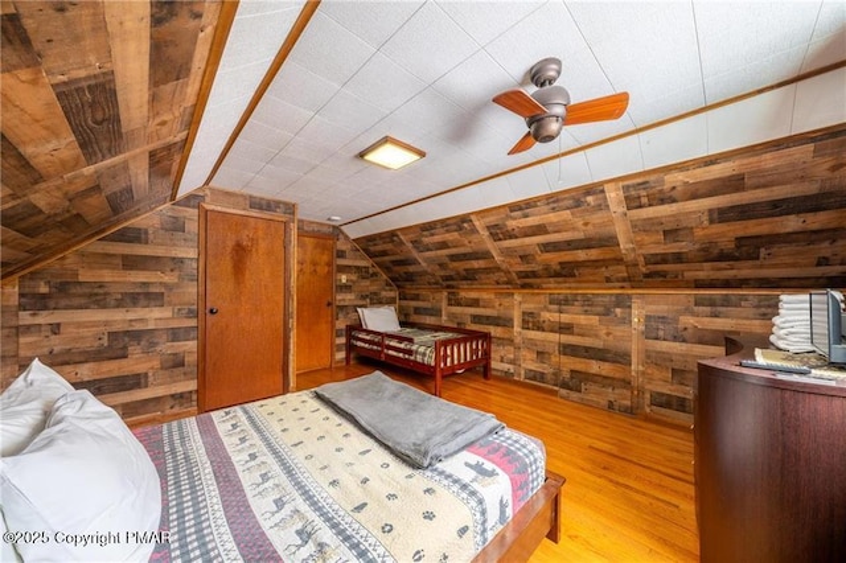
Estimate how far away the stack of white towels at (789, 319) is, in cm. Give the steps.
Edges: (792, 294), (792, 352)
Actual size ≈ 30.5 cm
Size in pixels = 352 − 294 = 58 px
Focal length ≈ 300 px
Depth = focal length × actual size / size in pixels = 300 × 30.5 / 58 = 157.8 cm
